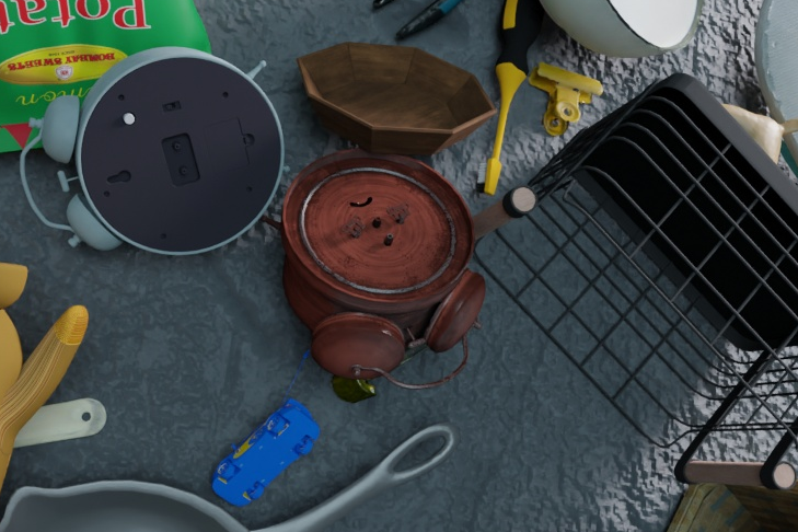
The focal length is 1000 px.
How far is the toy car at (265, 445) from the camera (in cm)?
64.2
